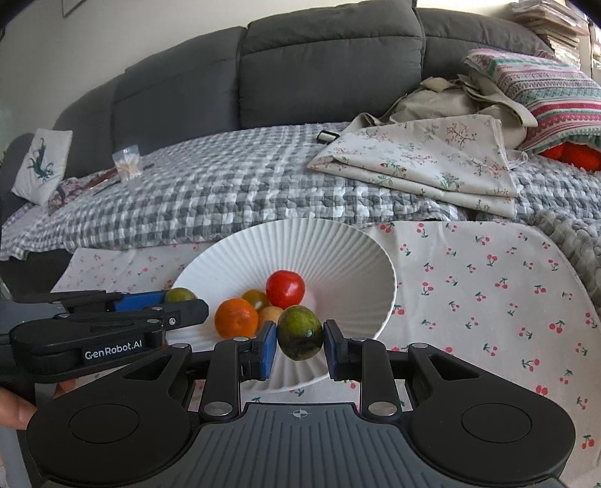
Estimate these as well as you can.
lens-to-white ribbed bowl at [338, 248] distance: 291 mm.
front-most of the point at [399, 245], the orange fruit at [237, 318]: The orange fruit at [237, 318].
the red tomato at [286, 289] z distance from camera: 254 mm.
